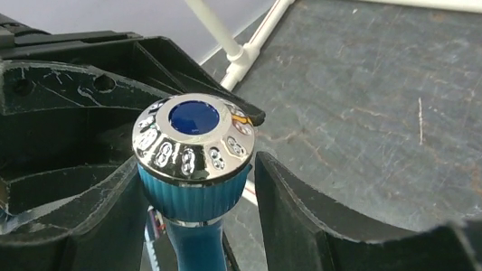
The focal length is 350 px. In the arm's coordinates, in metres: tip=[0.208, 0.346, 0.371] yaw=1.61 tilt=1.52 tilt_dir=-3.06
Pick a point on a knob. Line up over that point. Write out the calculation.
Knob: at (194, 139)
Spot straight below the gripper: (203, 158)
Error right in the picture ≈ 0.016 m, after correcting for the viewing angle (in raw pixels, the point is left of the landing spot)
Error up in the picture ≈ -0.012 m, after correcting for the viewing angle (in raw pixels, the point is above the landing spot)
Picture right, in the arm's axes = (cos(yaw), sin(yaw)) = (cos(1.61), sin(1.61)) = (-0.039, 0.999)
Picture up, in the arm's axes = (-sin(yaw), cos(yaw)) = (-0.999, -0.039)
Move = error right × picture right + error up × picture up = 0.016 × (-0.039, 0.999) + (-0.012) × (-0.999, -0.039) = (0.011, 0.016) m
Goal = tip + move = (0.208, 0.346) + (0.011, 0.016) = (0.219, 0.362) m
Length of the move = √(0.011² + 0.016²) = 0.019 m
Already lined up (within 0.02 m)? 0.019 < 0.02, so yes
